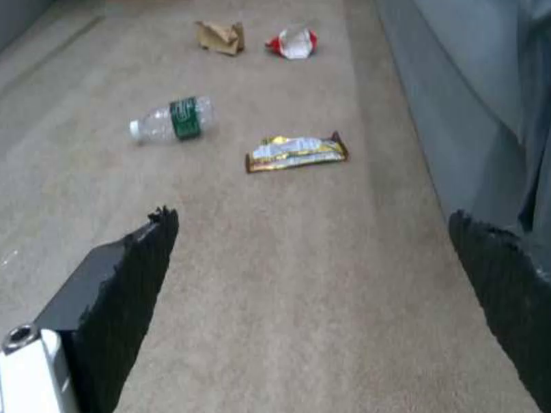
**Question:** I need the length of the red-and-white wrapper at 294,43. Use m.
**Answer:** ~0.156 m

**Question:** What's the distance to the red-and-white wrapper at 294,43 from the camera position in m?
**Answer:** ~1.017 m

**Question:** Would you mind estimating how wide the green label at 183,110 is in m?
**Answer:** ~0.055 m

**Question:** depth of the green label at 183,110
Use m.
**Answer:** ~0.708 m

